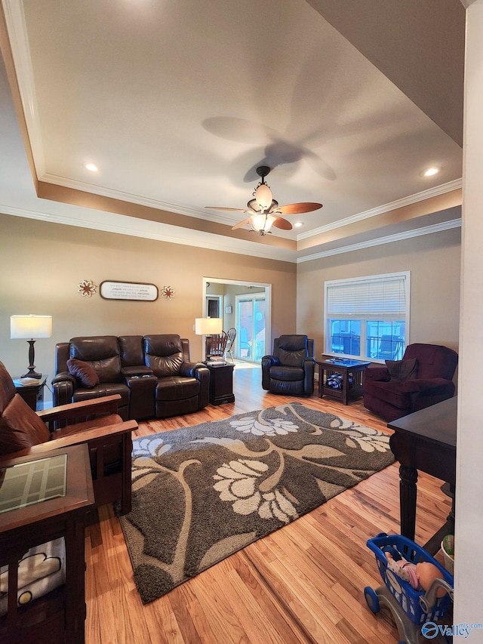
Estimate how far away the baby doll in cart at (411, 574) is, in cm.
108.7
